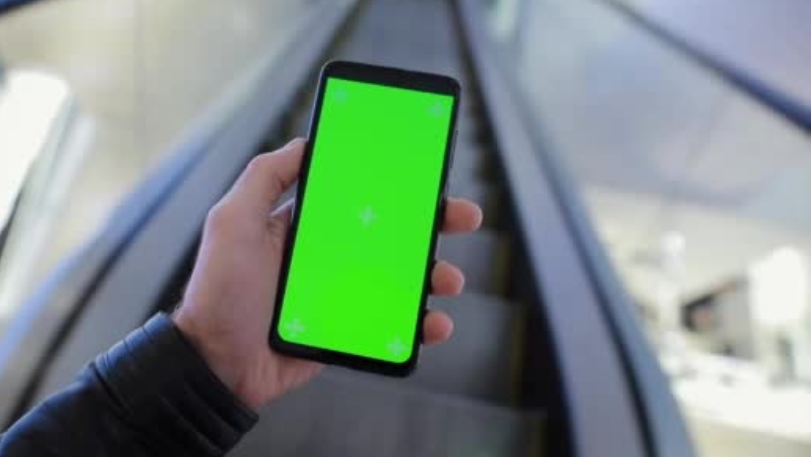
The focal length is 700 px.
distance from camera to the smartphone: 37.3cm
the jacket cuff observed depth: 33.6cm
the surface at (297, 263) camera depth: 37.2cm
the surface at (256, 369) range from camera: 37.3cm
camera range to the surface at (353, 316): 37.1cm
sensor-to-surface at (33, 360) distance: 42.7cm
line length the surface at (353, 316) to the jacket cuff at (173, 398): 10.0cm
